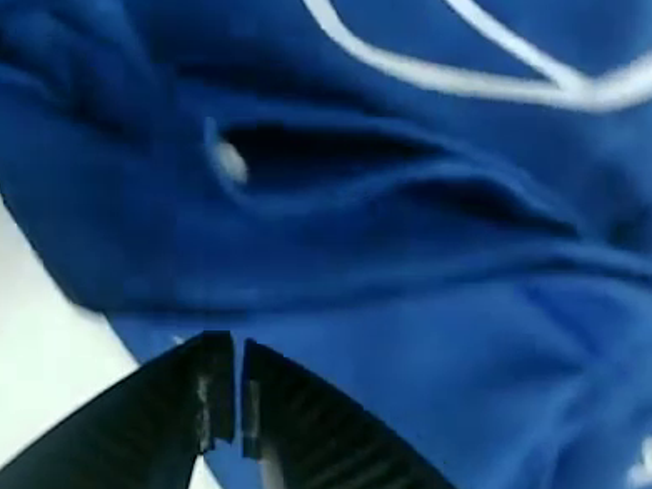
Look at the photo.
Am I right that point <84, 19> is closer to the camera than point <7, 396>, or not? Return JSON.

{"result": true}

Tell me the distance from the viewpoint to point <409, 229>. Measure in millimetres. Return JSON.

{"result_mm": 146}

What's the depth to point <142, 266> (millimetres)? Return JSON.

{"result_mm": 142}

the depth at point <482, 90> (millimetres)? Return JSON.

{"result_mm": 139}

Give me the depth of point <120, 176>. Measure in millimetres. Return JSON.

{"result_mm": 137}

Let me know the depth of point <59, 32>. Measure in millimetres. Return JSON.

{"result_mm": 128}

